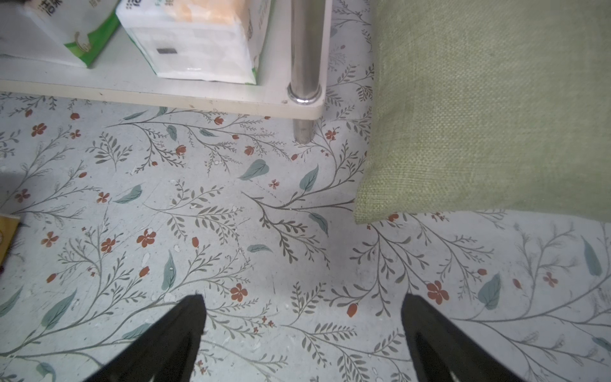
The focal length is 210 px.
[request] Tell me how much farther the gripper must advance to line up with the pillow at column 491, row 123. Report lengths in cm. Leave out the unit.
[reply] 7.4
[request] Left or right: where is the pillow at column 491, row 123 relative to the jaws?
[reply] right
[request] gripper pushed 8.1 centimeters where it points... still short of the chrome leg at column 304, row 90? True or false?
[reply] True
